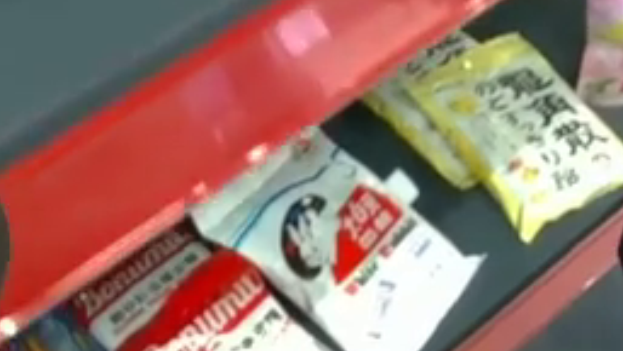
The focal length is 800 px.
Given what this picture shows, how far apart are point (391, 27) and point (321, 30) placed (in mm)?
27

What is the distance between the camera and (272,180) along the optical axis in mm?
670

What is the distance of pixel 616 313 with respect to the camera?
1.057 m

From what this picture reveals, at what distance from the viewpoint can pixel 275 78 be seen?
0.246 metres

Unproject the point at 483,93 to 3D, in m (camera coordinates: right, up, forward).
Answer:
(0.157, 0.072, 0.750)

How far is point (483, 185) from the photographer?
71.0 centimetres

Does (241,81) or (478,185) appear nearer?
(241,81)

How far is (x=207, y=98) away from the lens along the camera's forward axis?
23.5cm

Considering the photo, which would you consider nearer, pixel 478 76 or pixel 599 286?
pixel 478 76

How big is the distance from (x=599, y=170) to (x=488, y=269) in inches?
5.30

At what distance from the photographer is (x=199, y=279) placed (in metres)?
0.628

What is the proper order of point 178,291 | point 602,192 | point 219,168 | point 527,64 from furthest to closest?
point 527,64, point 602,192, point 178,291, point 219,168

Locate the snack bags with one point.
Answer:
[333,265]

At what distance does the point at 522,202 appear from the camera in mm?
680

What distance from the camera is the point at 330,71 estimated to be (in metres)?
0.258

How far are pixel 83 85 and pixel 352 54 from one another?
3.36 inches

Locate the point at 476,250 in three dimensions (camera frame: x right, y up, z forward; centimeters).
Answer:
(13.8, -6.6, 67.5)
